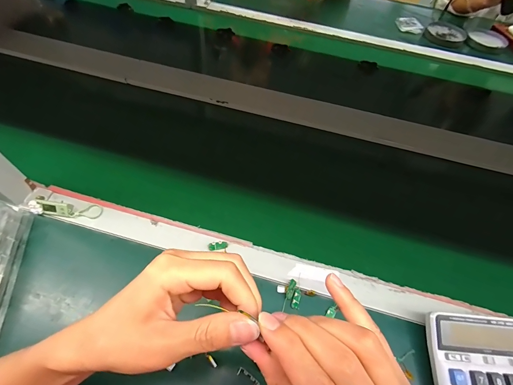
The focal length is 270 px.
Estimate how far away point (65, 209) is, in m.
0.41
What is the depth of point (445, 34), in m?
0.84
